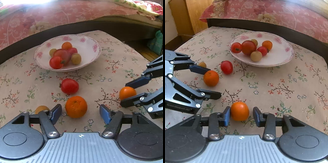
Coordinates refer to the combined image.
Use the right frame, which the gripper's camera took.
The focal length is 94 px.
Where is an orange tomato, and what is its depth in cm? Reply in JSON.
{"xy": [239, 111], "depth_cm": 12.9}
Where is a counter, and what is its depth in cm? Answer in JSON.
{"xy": [284, 88], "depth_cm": 19.3}
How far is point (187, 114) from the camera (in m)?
0.172
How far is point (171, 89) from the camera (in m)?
0.104
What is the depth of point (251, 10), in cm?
29.4
